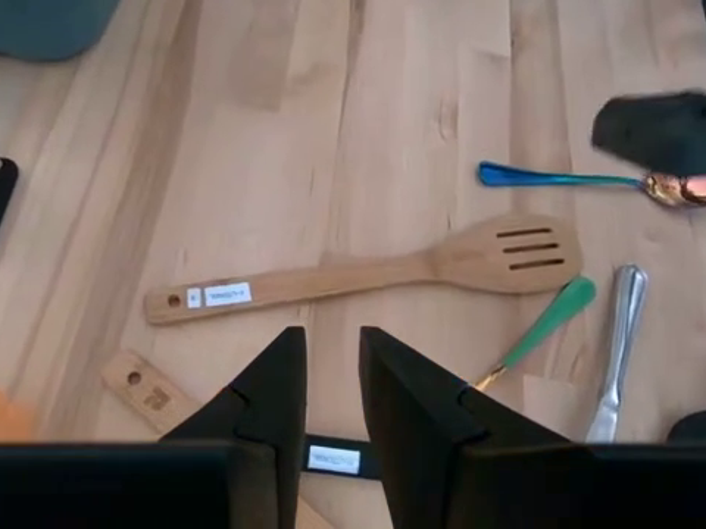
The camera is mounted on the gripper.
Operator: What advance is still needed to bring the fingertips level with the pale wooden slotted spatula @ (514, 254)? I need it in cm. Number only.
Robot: 22.2
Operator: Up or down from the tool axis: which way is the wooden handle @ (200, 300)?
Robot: down
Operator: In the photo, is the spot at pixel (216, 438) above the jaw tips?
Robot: no
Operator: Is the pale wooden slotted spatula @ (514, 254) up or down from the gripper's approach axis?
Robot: down
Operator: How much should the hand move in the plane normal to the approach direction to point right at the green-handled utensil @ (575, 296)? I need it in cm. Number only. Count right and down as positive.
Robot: [18.8, 7.5]
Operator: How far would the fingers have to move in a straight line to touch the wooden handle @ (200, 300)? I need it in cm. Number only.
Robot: 19.3
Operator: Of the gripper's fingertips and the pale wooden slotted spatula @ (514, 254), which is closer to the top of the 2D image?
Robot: the pale wooden slotted spatula @ (514, 254)
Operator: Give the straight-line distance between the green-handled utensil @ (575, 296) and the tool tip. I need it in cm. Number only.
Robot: 29.0
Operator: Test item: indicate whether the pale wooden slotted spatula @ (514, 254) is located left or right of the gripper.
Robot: right
